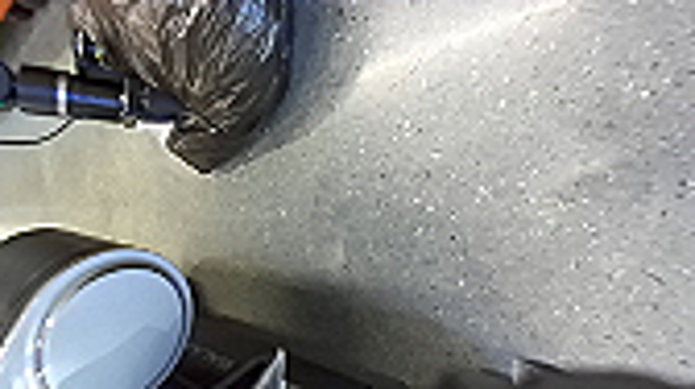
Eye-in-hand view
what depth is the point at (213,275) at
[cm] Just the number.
66.9
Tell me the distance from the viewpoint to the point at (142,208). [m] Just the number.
0.801
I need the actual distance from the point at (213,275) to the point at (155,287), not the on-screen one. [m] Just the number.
0.343
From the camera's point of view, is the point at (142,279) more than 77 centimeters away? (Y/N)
N
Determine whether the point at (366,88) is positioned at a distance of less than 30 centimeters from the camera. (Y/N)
N
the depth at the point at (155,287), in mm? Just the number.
338
